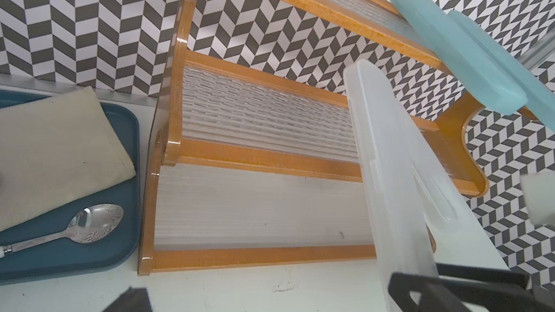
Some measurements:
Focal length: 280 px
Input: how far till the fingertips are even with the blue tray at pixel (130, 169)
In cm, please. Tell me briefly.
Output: Something like 23.8 cm.
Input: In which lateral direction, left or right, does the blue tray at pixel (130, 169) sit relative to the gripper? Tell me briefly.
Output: Left, that's it.
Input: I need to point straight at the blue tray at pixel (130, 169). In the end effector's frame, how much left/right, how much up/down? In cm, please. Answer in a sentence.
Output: It's 17.5 cm to the left and 11.5 cm down in the gripper's frame.
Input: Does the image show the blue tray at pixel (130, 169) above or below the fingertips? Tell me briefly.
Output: In the image, the blue tray at pixel (130, 169) is above the fingertips.
